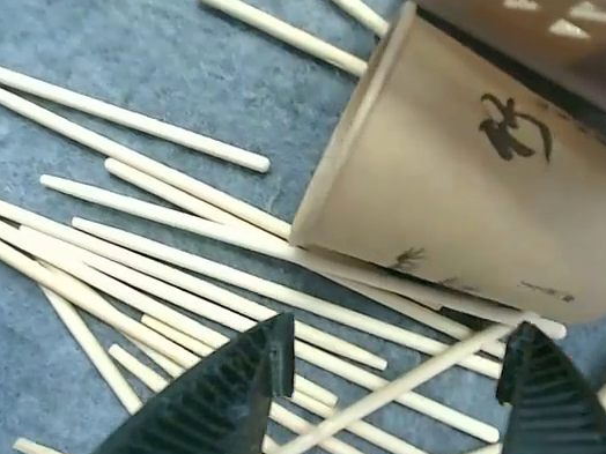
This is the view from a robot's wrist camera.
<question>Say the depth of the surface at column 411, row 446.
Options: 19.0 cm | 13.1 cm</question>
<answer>19.0 cm</answer>
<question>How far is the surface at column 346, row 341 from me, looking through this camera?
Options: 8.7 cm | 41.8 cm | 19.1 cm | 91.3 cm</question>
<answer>19.1 cm</answer>
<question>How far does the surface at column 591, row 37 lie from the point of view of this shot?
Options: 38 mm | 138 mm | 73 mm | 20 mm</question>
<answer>138 mm</answer>
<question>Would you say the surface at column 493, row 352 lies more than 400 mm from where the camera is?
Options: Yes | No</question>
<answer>No</answer>
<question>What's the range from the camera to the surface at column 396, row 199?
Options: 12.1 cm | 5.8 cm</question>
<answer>12.1 cm</answer>
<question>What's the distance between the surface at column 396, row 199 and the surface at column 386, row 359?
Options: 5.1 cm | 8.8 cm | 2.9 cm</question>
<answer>8.8 cm</answer>
